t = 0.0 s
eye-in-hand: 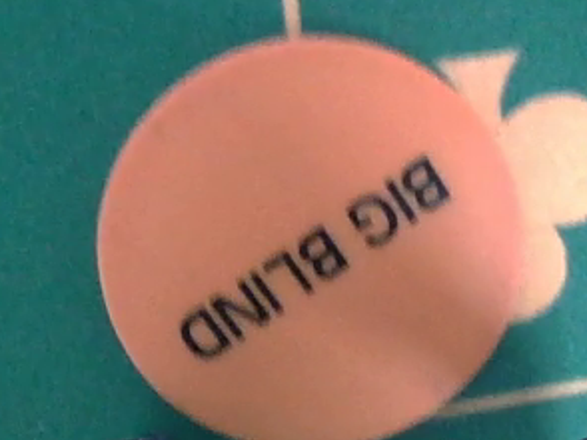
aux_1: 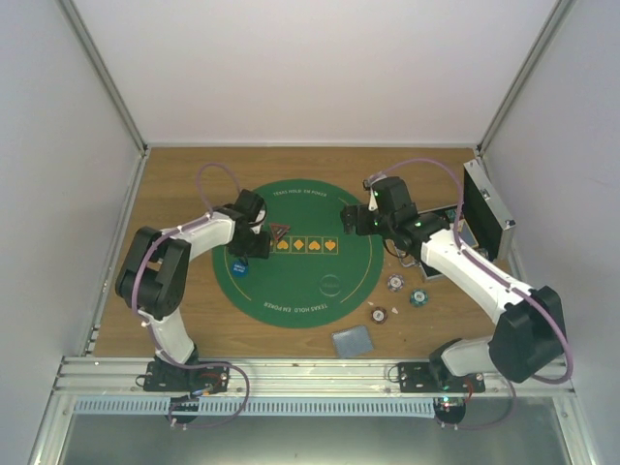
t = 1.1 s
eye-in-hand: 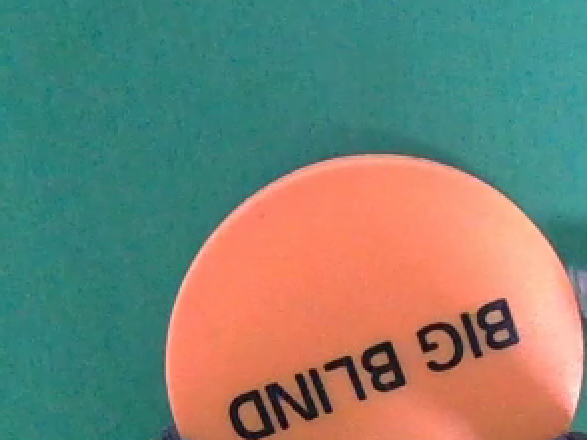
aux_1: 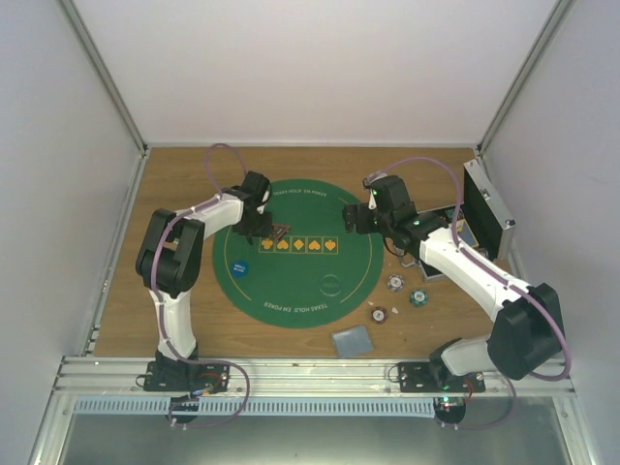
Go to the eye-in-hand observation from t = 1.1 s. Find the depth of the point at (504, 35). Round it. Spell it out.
nine centimetres
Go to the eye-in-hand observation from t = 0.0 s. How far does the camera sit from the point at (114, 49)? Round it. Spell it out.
nine centimetres
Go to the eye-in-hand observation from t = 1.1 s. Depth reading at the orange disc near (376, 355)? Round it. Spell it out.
nine centimetres
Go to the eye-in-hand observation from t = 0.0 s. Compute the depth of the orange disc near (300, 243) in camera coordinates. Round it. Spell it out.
nine centimetres
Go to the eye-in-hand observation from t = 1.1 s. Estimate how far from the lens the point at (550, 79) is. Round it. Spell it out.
nine centimetres
